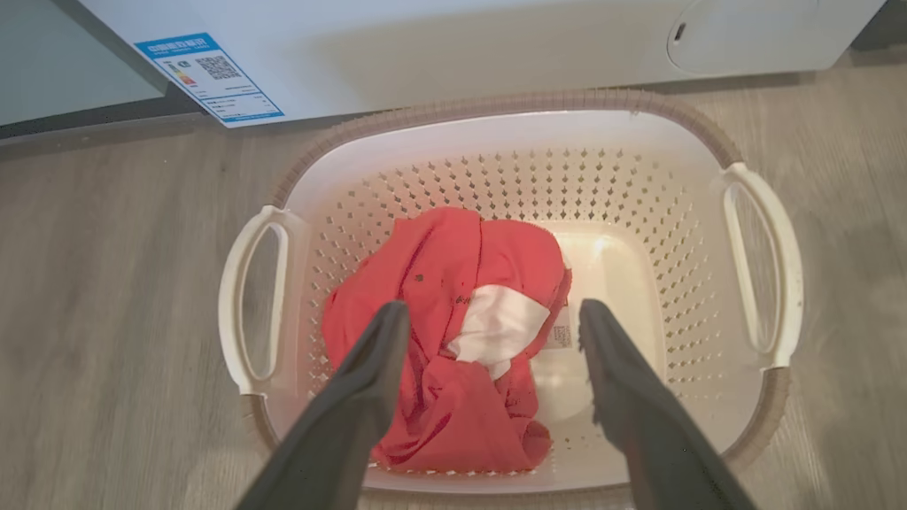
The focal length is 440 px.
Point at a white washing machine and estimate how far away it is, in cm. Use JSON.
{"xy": [291, 36], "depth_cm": 33.2}
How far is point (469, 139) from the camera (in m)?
0.294
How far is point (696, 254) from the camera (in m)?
0.292
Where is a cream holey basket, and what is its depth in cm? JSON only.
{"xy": [602, 165], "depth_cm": 31.5}
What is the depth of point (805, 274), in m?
0.370
